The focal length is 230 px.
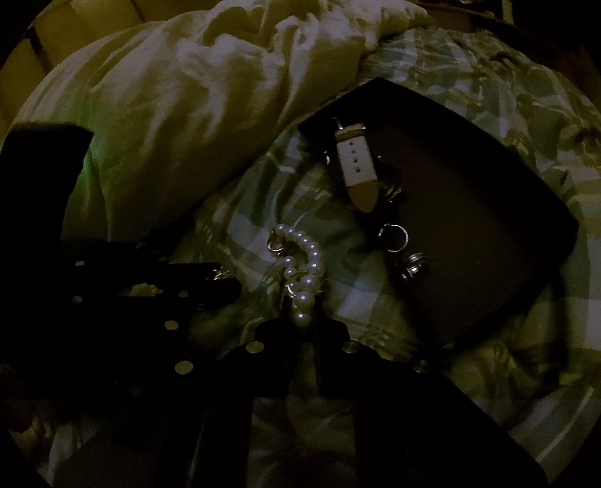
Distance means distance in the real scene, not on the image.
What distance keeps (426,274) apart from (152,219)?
230 mm

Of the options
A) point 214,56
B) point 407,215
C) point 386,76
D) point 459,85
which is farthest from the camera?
point 386,76

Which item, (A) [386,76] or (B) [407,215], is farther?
(A) [386,76]

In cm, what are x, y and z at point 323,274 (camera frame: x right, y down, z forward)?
(1.6, 2.2, 15.4)

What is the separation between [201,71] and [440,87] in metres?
0.276

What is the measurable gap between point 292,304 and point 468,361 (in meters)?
0.102

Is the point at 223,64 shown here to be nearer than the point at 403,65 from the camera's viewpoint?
Yes

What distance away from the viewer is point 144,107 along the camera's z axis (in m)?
0.140

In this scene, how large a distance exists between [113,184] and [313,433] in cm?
23.7

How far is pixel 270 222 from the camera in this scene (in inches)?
7.11

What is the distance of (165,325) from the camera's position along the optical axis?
0.088 m

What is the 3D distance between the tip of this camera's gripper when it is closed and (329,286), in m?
0.027

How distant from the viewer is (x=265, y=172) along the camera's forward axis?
197 mm

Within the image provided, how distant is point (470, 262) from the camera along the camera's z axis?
0.362 ft

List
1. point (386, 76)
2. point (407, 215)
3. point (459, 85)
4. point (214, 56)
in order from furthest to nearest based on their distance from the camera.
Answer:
point (386, 76)
point (459, 85)
point (214, 56)
point (407, 215)

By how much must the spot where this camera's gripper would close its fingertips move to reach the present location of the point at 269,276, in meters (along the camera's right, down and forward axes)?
(-0.023, -0.012, 0.031)

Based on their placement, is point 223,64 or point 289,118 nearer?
point 223,64

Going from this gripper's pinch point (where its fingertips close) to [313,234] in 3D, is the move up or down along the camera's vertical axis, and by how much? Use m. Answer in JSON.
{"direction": "up", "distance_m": 0.042}

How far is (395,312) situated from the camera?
118 mm

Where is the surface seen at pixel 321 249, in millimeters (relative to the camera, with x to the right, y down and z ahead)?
(14, 5, 149)

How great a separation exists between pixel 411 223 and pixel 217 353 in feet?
0.527

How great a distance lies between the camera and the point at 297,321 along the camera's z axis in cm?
11.6

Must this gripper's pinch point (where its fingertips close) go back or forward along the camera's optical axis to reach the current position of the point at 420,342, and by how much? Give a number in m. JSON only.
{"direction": "back", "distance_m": 0.026}

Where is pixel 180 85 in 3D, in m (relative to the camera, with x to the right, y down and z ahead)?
(-0.109, -0.142, 0.152)

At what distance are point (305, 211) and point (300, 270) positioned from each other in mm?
55

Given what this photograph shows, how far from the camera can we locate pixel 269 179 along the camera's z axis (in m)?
0.198

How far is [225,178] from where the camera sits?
0.716 feet
